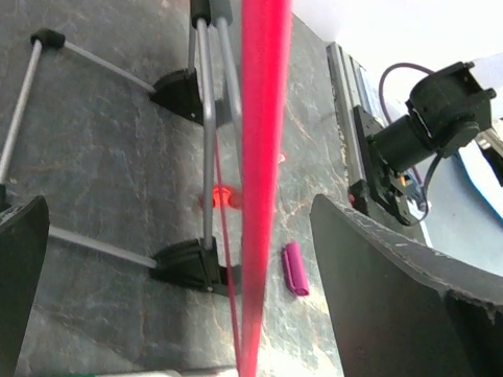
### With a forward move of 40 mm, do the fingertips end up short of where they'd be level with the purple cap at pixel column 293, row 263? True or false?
true

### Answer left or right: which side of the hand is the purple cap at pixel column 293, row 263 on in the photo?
right

